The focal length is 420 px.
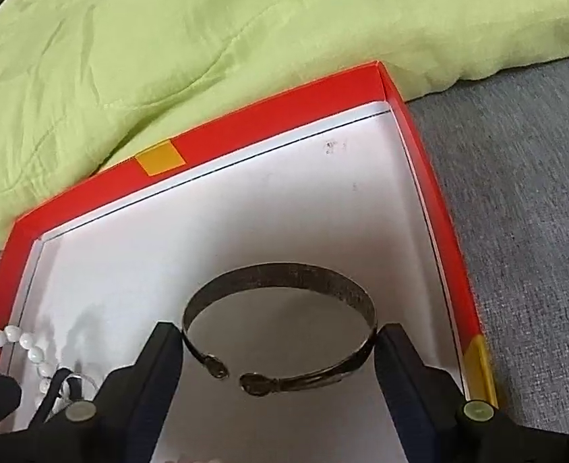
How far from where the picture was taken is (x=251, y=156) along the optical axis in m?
0.21

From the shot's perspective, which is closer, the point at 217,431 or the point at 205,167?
the point at 217,431

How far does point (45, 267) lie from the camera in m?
0.24

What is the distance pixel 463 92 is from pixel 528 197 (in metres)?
0.07

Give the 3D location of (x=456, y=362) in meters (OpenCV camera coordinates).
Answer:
(0.055, 0.042, 0.119)

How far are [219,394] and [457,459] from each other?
100 millimetres

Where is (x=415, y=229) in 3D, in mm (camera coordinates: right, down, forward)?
(49, -1, 150)

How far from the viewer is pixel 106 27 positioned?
21.2cm

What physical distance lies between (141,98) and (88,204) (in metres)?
0.08

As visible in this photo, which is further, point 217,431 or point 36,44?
point 36,44

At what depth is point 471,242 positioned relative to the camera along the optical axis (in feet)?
0.47

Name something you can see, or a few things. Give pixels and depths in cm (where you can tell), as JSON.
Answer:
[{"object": "dark metal bangle", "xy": [278, 274]}, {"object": "box floor", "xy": [335, 206], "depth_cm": 17.1}]

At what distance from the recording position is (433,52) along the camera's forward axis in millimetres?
161

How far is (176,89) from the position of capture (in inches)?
7.96

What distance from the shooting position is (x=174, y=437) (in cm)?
14.3

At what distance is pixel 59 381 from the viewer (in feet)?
0.53

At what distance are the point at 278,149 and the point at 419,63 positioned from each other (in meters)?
0.08

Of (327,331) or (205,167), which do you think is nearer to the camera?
(327,331)
